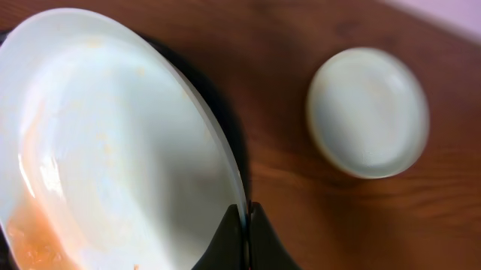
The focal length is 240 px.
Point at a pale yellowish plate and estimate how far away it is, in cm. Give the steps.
Location: (368, 112)
Endpoints: (367, 48), (367, 178)
Span in pixels = 178 - 48 = 130 px
Physical span ≈ 19.3 cm
Distance from the camera = focal length · physical span / span in pixels = 240 · 19.3 / 130 = 35.6 cm
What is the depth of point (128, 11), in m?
0.31
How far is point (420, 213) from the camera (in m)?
0.36
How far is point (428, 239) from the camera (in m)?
0.36
